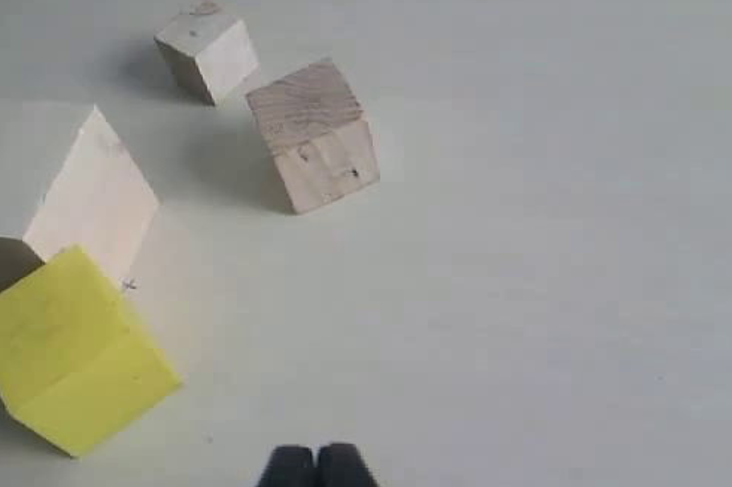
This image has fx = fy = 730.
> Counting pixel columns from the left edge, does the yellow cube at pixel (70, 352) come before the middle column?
yes
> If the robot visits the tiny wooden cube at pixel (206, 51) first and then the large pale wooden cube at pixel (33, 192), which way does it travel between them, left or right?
left
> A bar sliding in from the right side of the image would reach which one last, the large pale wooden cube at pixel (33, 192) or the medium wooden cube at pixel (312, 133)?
the large pale wooden cube
